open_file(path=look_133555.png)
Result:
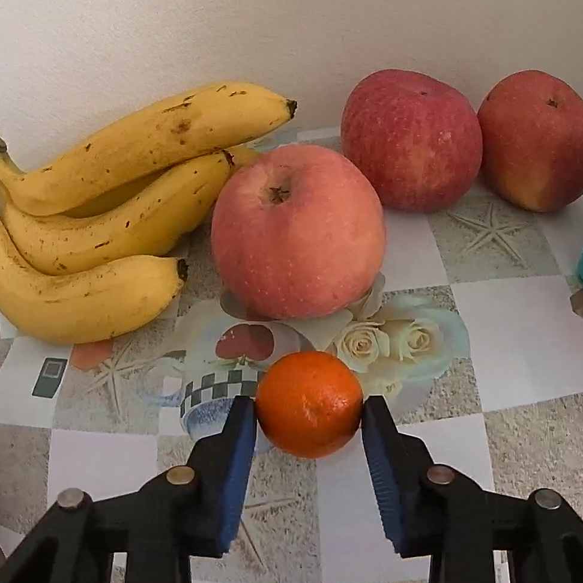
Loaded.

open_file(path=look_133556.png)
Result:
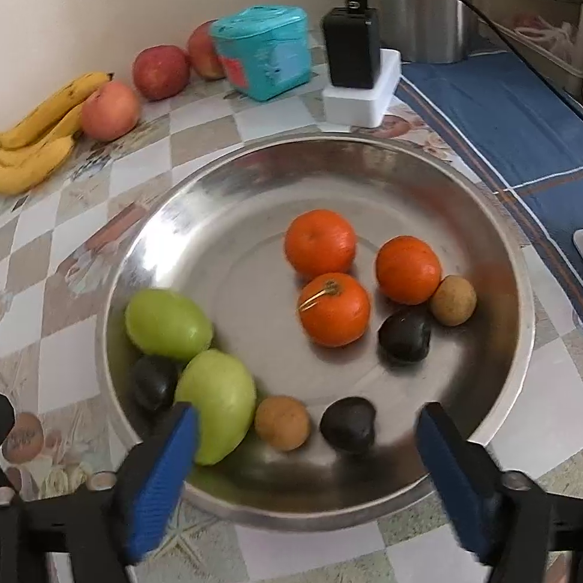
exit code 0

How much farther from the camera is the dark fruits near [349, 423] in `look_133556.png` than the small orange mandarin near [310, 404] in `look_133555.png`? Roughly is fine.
4 centimetres

